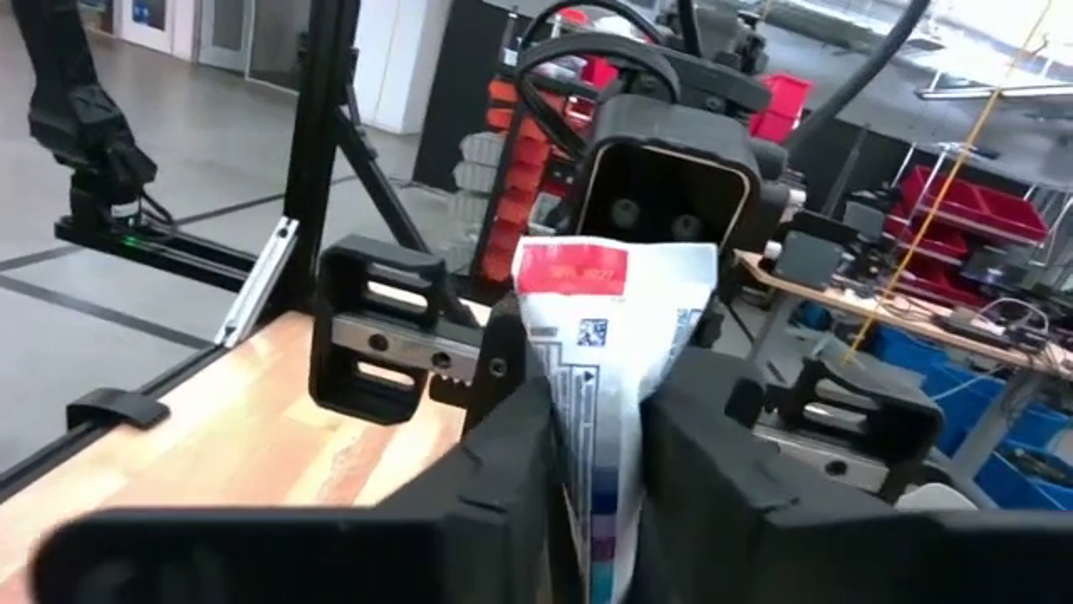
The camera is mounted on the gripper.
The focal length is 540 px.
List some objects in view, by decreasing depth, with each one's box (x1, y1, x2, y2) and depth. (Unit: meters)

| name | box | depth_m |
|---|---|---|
| red storage bin | [884, 208, 969, 265] | 3.692 |
| red storage bin | [900, 166, 986, 226] | 3.669 |
| red storage bin | [977, 186, 1048, 243] | 3.591 |
| blue storage bin | [1008, 406, 1070, 450] | 2.713 |
| red storage bin | [488, 220, 521, 260] | 2.621 |
| red storage bin | [496, 188, 536, 230] | 2.564 |
| red storage bin | [505, 163, 543, 191] | 2.508 |
| blue storage bin | [976, 453, 1073, 510] | 2.490 |
| red storage bin | [511, 138, 552, 166] | 2.460 |
| red storage bin | [749, 74, 811, 143] | 1.954 |
| wooden workbench | [0, 314, 464, 604] | 0.432 |

